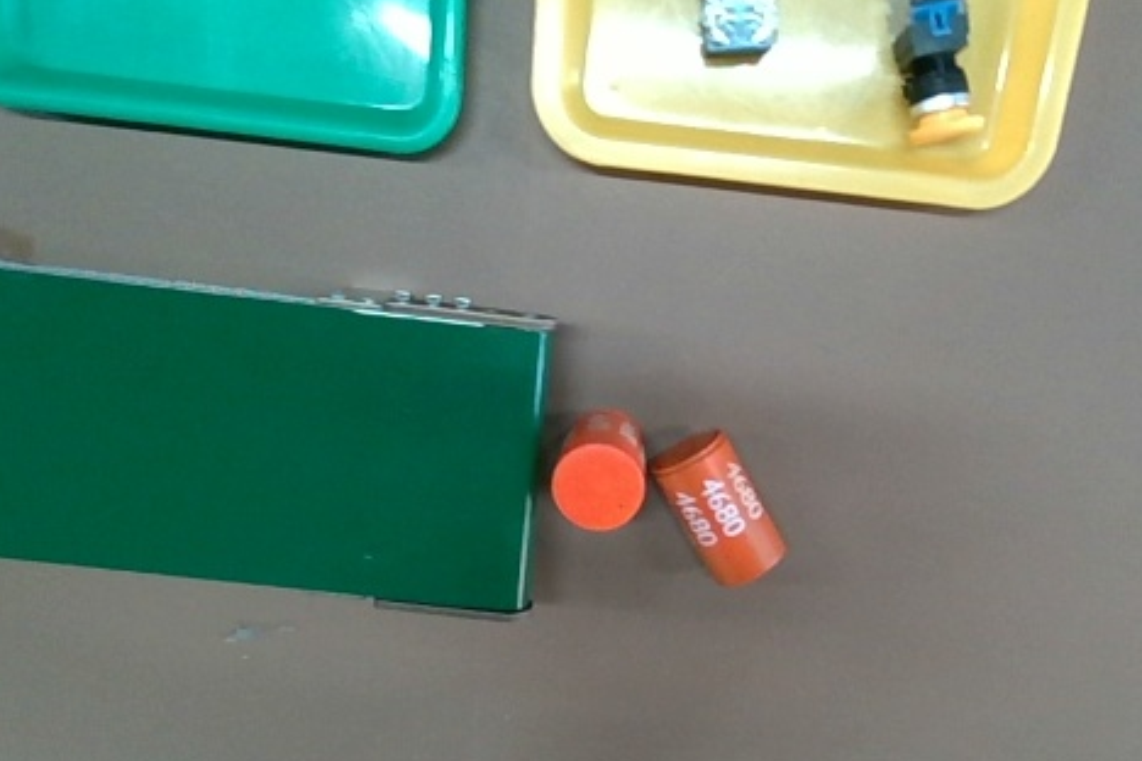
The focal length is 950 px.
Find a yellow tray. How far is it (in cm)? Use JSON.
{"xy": [811, 118], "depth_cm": 49.3}
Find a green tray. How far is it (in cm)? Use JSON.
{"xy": [284, 28], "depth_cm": 47.7}
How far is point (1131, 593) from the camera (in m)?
0.578
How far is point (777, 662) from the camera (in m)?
0.591
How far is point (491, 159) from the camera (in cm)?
49.8
